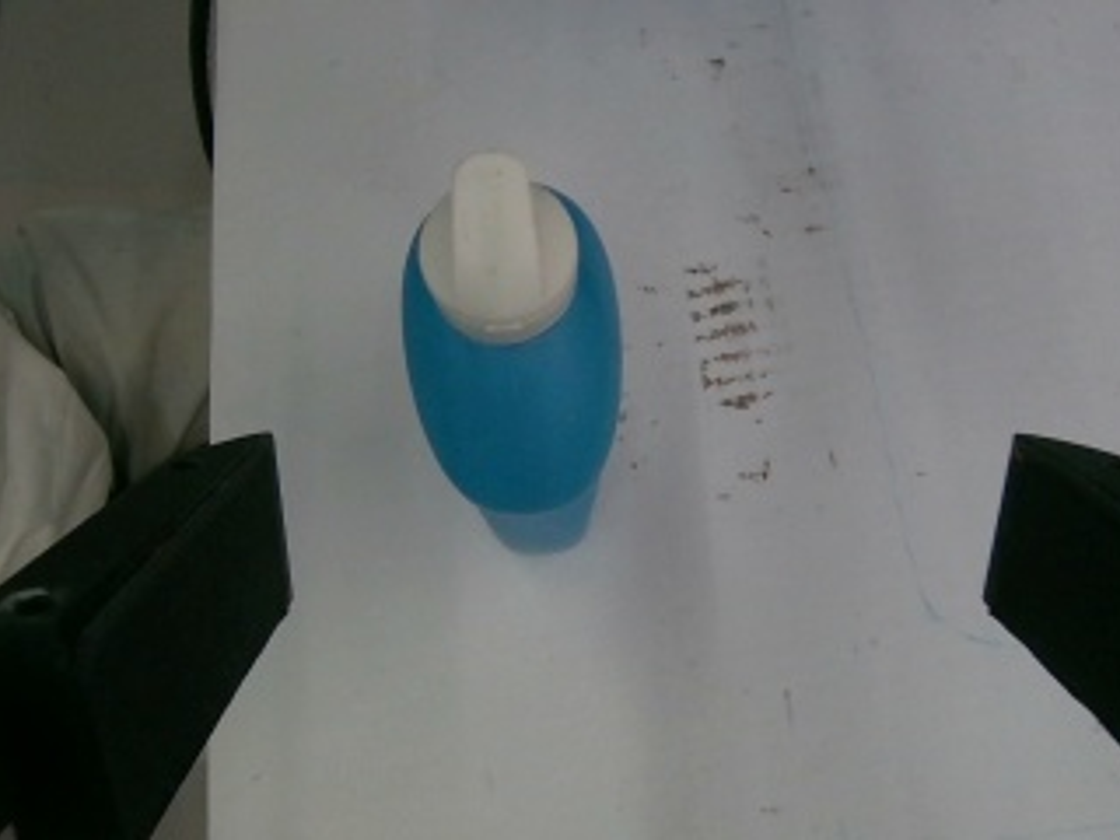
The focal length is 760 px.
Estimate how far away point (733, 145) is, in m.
0.38
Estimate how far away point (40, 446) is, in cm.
43.3
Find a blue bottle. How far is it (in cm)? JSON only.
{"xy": [509, 278], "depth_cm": 15.0}
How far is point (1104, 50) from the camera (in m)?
0.39
